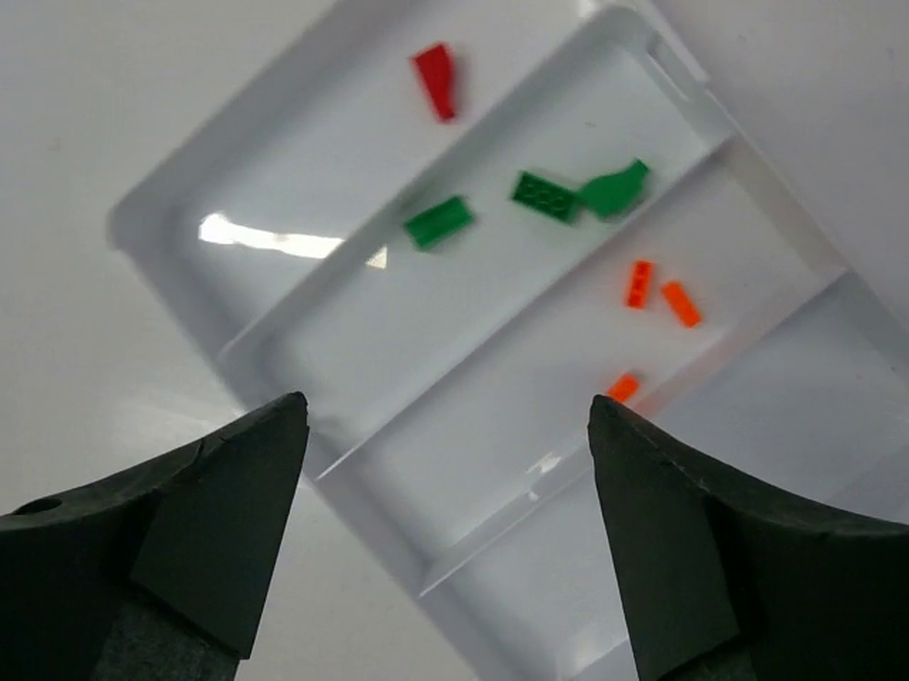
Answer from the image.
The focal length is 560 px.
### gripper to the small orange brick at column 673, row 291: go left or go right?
right

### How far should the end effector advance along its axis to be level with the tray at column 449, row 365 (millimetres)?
99

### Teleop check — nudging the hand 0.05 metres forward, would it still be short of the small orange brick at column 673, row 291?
yes

